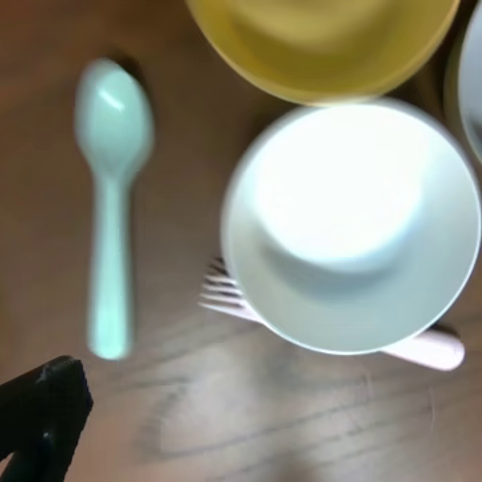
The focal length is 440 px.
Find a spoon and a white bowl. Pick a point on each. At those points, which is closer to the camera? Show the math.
Spoon: at (115, 131), depth ~ 22.0 cm
White bowl: at (347, 293), depth ~ 24.7 cm
Depths: 22.0 < 24.7
Closer to the camera: spoon
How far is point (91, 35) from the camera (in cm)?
21.6
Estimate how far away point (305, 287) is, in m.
0.246
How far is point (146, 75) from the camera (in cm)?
22.2
